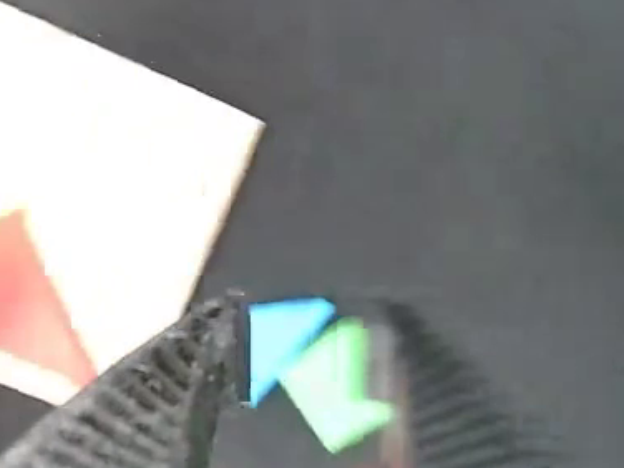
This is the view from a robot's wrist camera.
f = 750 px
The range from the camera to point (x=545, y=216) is 0.28 m.
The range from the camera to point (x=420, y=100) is 0.27 m.
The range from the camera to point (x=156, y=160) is 0.27 m.
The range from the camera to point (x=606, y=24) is 0.27 m.
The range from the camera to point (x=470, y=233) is 0.28 m.
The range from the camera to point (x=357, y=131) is 0.27 m.
